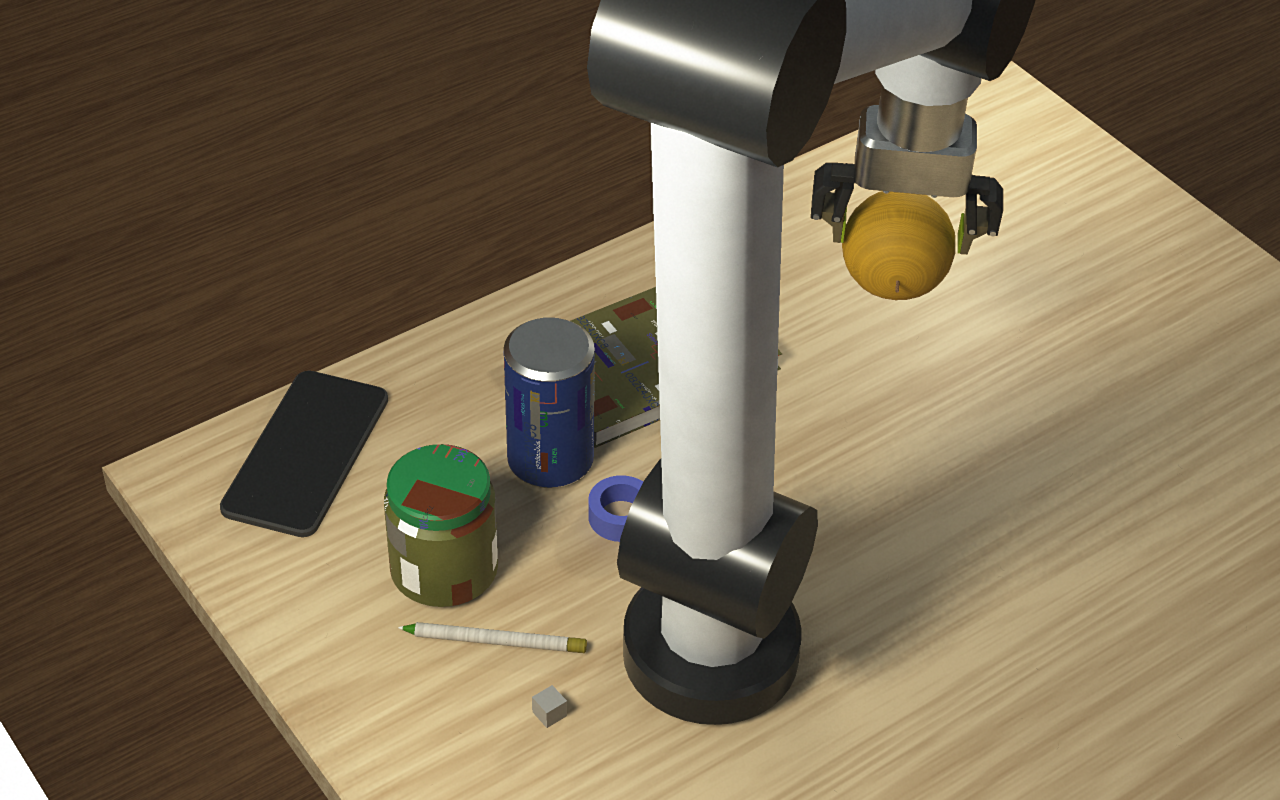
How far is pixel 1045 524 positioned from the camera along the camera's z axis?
1659 mm

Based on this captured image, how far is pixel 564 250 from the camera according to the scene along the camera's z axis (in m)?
2.93

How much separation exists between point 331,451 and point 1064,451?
1.846 ft

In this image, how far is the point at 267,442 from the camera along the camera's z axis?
1.69 m

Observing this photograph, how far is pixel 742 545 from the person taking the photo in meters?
1.43

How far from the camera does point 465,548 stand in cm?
154.8

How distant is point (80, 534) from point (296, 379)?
92.4cm

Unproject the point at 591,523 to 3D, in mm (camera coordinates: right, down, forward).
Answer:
(-36, 92, 1645)

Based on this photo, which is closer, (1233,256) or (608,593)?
(608,593)

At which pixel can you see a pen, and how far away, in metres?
(496, 637), 1.562 metres

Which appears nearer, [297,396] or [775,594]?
[775,594]

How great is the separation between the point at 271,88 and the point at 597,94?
2095mm

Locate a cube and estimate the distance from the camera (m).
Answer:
(549, 706), 1.511 m

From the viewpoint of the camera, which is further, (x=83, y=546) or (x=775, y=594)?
(x=83, y=546)

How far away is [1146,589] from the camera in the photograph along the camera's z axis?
1.62 meters

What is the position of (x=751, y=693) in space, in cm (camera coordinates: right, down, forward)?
(7.6, 19.9, 150.4)

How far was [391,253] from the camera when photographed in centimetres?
291.9

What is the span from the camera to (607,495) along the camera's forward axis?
5.437ft

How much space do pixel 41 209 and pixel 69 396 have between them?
36.5 cm
